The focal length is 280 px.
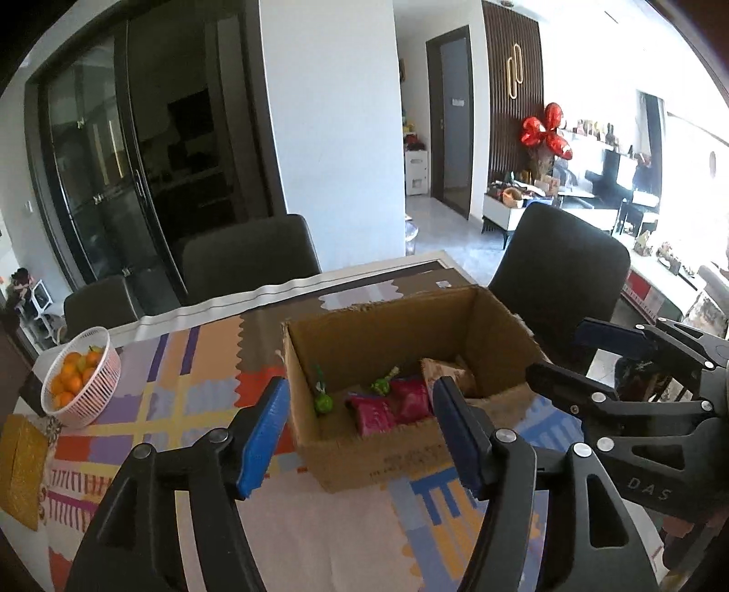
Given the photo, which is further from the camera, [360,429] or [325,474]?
[360,429]

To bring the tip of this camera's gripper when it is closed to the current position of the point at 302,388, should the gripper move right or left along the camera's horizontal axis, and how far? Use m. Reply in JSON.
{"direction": "left", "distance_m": 0.063}

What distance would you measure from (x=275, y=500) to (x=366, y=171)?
131.5cm

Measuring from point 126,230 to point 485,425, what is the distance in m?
1.809

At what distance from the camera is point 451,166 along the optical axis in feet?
10.042

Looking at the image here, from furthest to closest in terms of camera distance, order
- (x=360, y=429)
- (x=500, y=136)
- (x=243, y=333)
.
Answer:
(x=500, y=136), (x=243, y=333), (x=360, y=429)

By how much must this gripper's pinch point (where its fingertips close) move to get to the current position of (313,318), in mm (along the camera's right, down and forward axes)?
(-50, -25, 161)

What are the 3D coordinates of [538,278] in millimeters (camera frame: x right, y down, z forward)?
(503, -89, 677)

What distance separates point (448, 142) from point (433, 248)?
5.760ft

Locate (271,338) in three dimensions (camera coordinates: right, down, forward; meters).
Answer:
(-0.163, 0.052, 0.489)

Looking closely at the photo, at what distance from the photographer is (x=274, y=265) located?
0.706 m

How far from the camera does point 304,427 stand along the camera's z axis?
0.234 metres

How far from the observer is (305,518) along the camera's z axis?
0.250 meters

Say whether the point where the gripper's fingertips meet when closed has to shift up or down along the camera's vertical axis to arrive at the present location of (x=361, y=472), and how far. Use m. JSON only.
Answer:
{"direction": "down", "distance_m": 0.118}

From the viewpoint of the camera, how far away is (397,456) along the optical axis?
0.222 metres

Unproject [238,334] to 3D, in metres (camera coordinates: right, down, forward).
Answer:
(-0.239, 0.047, 0.506)

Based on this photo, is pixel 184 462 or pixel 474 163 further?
pixel 474 163

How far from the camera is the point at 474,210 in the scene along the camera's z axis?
250.8 centimetres

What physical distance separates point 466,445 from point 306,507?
28.0cm

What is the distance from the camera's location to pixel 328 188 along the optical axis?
1235 millimetres

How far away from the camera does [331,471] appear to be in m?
0.217

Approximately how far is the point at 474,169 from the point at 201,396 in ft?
9.043

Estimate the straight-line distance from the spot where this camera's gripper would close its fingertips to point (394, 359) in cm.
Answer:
23.1

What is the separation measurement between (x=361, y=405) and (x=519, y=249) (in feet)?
2.226

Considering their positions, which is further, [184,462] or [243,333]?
[243,333]

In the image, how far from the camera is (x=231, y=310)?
1.857 feet

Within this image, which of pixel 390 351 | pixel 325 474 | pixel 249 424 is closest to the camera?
pixel 249 424
